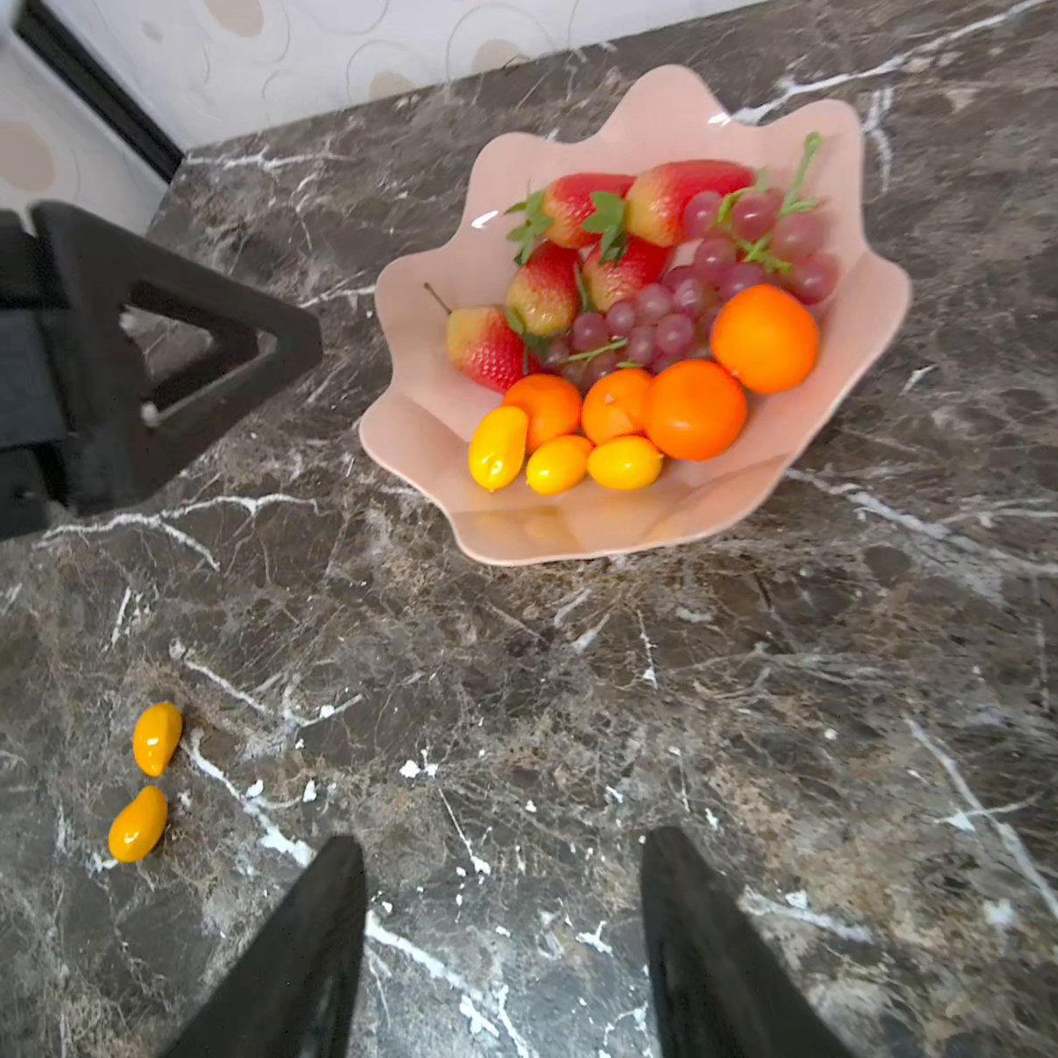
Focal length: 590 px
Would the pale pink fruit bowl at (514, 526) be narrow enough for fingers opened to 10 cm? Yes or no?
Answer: No.
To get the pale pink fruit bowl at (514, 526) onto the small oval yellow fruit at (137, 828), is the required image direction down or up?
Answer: Down.
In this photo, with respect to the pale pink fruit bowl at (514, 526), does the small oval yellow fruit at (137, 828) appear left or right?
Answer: Left.
